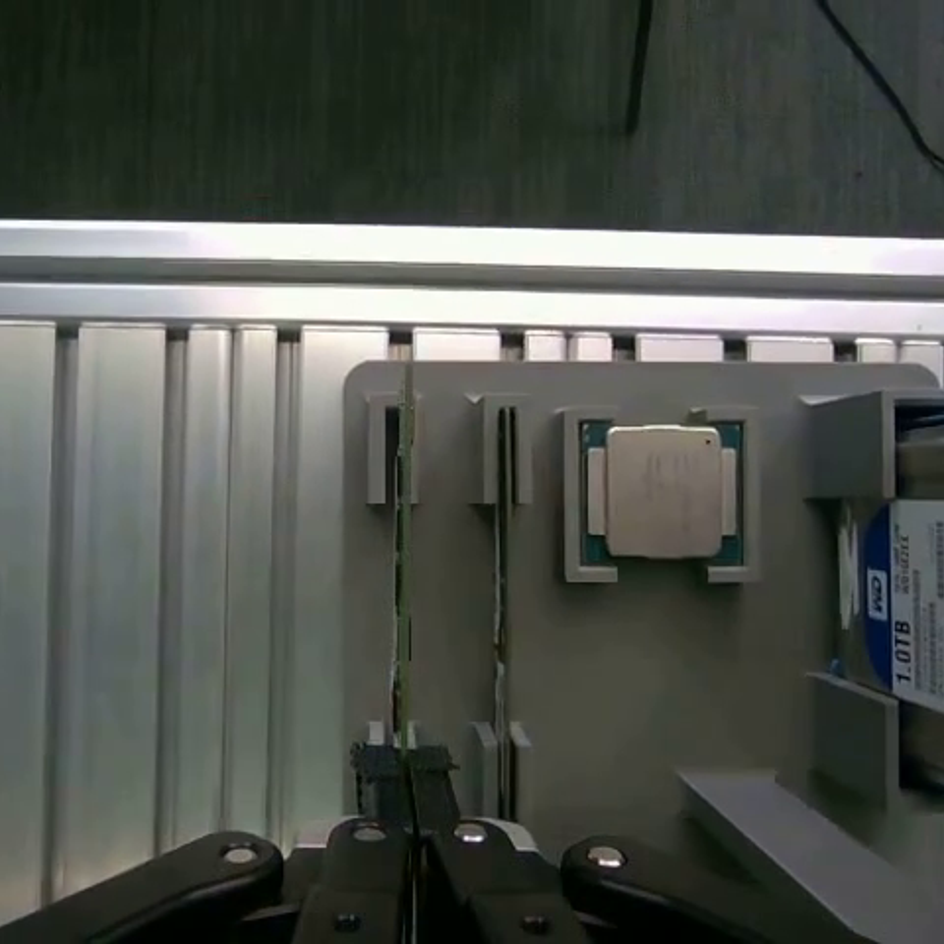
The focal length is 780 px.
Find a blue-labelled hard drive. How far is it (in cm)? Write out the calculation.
Position in the image: (941, 620)
Edge pixels: (917, 406), (917, 775)
Span in pixels = 775 - 406 = 369 px
Actual span ≈ 10.9 cm
Distance from the camera = focal length × actual span / span in pixels = 780 × 10.9 / 369 = 23.0 cm
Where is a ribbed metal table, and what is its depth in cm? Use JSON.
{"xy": [32, 592], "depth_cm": 27.3}
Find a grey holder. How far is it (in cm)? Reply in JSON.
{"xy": [663, 689], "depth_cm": 26.4}
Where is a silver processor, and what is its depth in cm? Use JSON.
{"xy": [663, 490], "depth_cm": 25.2}
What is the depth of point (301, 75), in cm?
113.0
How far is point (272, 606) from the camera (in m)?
0.274
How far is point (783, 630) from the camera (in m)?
0.265
